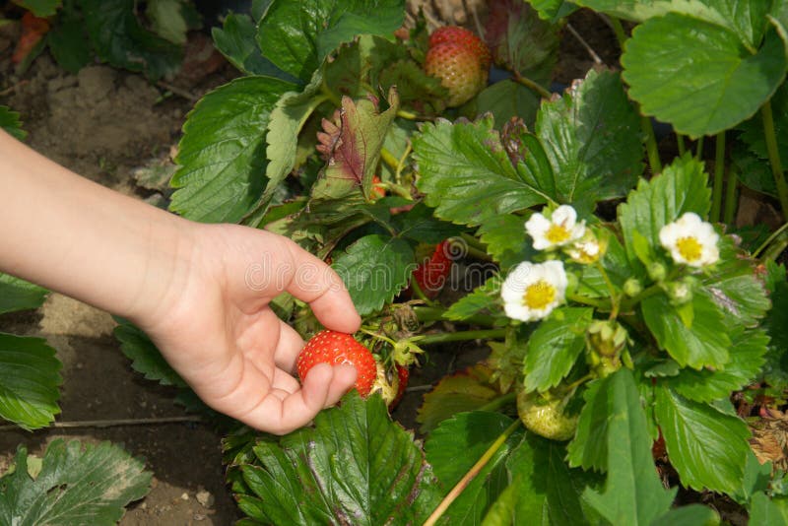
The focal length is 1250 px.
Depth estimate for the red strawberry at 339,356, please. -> around 441 mm
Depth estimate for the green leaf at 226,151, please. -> around 489 mm
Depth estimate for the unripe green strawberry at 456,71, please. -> around 506 mm
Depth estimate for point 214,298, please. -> around 427 mm
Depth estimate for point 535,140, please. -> around 435 mm
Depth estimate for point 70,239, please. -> around 403 mm
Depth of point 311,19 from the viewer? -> around 473 mm
